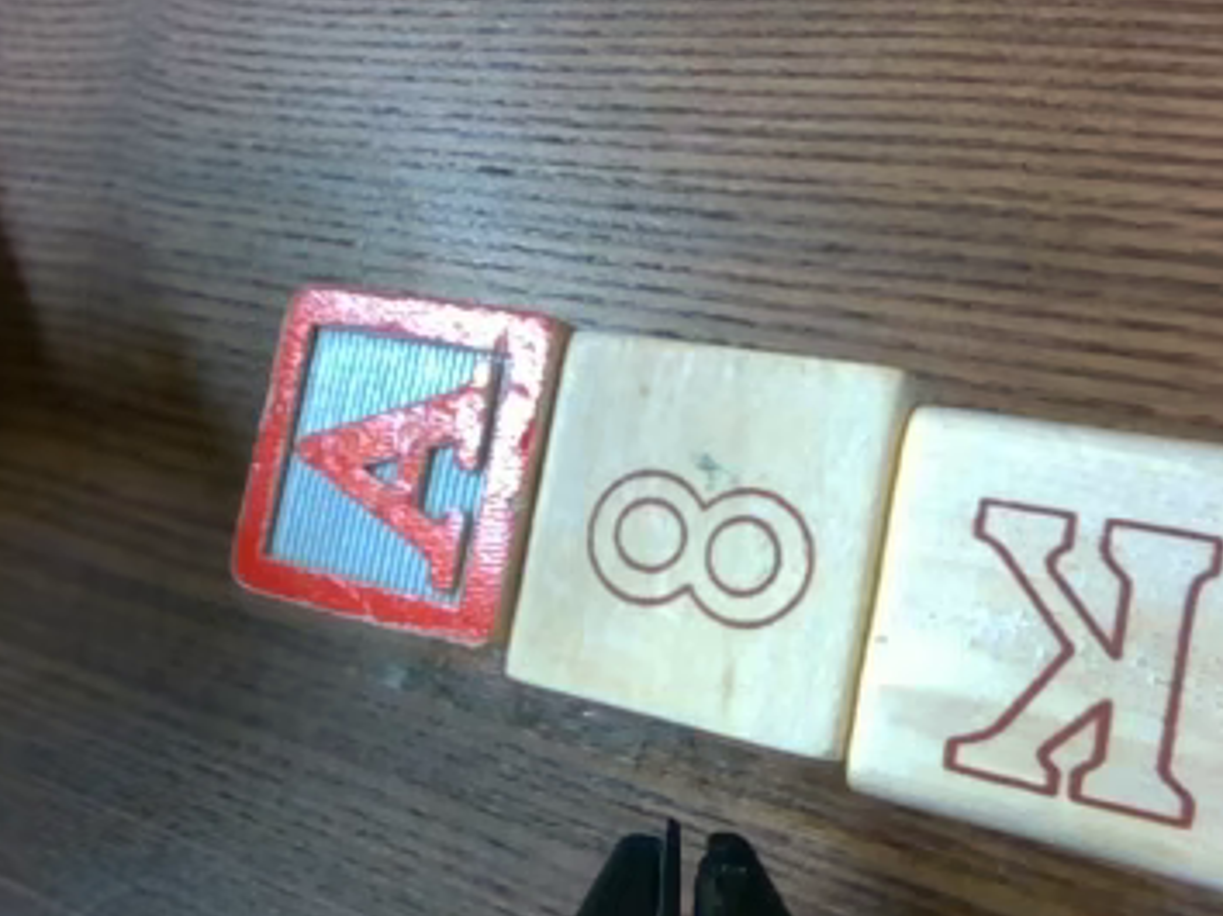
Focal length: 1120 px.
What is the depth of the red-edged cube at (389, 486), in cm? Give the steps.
True size: about 2.9 cm
Opposite edges: (363, 615), (429, 301)
Size in the image = sqrt((429 - 363)^2 + (615 - 301)^2) = 321 px
Depth = focal length * true size / size in the image = 1120 * 2.9 / 321 = 10.1 cm
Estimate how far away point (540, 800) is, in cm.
12.3
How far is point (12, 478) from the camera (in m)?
0.160
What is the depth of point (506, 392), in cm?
9.6
